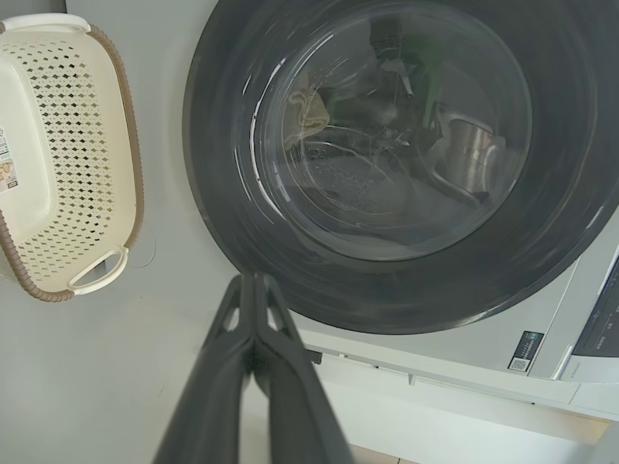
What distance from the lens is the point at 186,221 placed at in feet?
1.763

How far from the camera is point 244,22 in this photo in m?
0.408

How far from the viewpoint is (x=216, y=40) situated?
411 mm

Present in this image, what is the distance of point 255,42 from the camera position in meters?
0.426

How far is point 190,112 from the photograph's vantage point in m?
0.439

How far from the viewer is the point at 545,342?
0.491 meters

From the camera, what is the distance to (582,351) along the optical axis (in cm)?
49.7

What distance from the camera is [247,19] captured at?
16.00 inches
